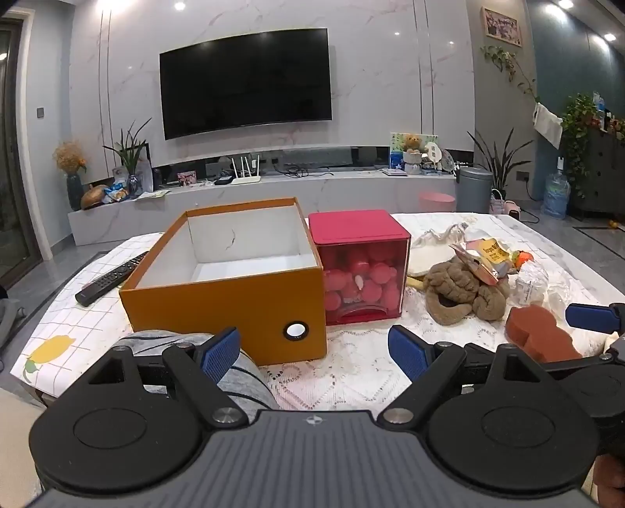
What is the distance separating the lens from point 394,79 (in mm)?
1756

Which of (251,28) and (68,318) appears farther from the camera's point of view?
(251,28)

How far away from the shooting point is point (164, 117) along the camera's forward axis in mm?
1688

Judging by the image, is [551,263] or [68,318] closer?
[68,318]

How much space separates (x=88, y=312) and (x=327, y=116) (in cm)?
179.9

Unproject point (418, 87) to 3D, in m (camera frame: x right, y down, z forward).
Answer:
(0.763, -1.288, 1.784)

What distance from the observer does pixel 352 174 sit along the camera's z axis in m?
1.918

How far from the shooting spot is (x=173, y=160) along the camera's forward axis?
6.325ft

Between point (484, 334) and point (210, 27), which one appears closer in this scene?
point (484, 334)

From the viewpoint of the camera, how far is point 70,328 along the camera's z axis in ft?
1.229

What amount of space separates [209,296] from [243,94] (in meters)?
1.844

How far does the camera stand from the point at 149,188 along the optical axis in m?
1.953

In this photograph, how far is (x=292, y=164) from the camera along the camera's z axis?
2.025 metres

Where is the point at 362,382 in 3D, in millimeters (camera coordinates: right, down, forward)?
(52, 132, 300)

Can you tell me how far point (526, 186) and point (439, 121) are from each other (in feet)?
3.718

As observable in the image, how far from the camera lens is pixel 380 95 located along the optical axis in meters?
1.810

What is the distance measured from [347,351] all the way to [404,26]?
2.301 metres

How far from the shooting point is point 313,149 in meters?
1.984

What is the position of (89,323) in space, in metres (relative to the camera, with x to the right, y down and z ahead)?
(-0.388, 0.106, 0.387)

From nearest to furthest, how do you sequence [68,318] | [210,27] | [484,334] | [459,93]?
[484,334]
[68,318]
[210,27]
[459,93]

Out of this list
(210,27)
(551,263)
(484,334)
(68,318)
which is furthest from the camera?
(210,27)

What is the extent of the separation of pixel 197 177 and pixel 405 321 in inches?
80.78

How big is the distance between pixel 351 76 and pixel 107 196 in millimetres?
2028
